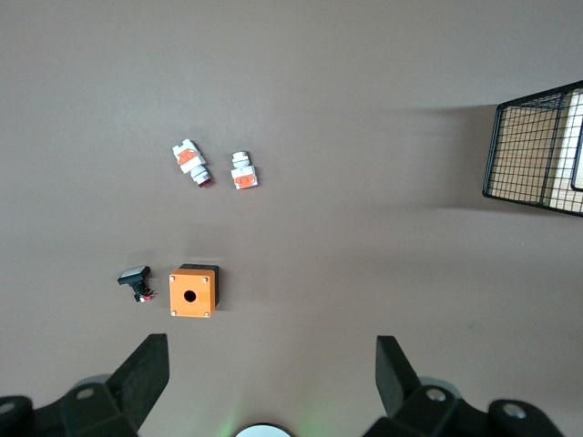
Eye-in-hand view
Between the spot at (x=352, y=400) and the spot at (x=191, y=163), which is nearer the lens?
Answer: the spot at (x=191, y=163)
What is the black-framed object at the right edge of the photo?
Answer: It is a wire basket.
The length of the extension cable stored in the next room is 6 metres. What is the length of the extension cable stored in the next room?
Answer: 6 metres
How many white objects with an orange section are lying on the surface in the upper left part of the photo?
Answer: There are two such objects.
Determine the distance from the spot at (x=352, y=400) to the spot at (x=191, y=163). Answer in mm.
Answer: ~553mm
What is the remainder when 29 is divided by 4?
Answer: One
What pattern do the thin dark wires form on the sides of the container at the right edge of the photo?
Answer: A grid pattern
